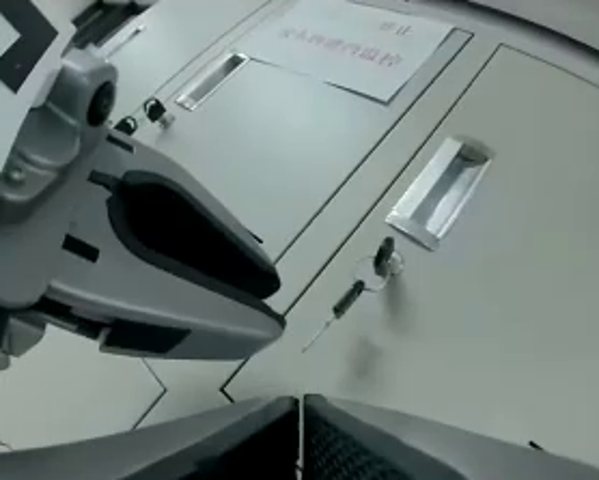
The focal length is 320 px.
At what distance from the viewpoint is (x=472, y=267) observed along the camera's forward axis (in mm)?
206

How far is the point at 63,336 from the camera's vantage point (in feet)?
0.846

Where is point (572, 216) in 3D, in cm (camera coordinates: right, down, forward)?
(20.1, -1.7, 20.1)

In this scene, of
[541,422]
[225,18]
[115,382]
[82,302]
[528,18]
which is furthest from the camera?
[528,18]

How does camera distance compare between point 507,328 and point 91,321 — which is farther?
point 507,328

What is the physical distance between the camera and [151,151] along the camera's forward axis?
0.150 metres

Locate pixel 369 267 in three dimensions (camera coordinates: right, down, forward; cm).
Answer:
(4.8, 1.9, 22.3)

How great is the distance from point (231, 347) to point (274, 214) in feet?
0.462

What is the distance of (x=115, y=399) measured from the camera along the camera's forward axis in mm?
224

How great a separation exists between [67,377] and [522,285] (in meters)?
0.365

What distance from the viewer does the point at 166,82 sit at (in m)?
0.378

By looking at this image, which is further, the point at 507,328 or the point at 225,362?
the point at 225,362

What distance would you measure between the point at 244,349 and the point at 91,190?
89 mm

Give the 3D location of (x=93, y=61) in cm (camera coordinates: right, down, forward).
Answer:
(-7.3, -6.3, 9.6)

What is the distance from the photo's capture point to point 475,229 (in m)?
0.216

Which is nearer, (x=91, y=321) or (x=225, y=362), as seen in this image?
(x=91, y=321)

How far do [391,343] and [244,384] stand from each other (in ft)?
0.329

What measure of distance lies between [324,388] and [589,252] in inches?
8.18

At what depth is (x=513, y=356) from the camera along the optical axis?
0.582ft

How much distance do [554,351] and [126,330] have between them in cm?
23.4

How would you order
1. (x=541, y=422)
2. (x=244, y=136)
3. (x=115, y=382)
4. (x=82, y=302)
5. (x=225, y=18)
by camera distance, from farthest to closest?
1. (x=225, y=18)
2. (x=244, y=136)
3. (x=115, y=382)
4. (x=541, y=422)
5. (x=82, y=302)

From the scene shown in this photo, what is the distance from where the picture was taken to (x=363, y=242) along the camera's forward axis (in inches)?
9.13

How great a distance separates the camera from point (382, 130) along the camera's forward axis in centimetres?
26.7
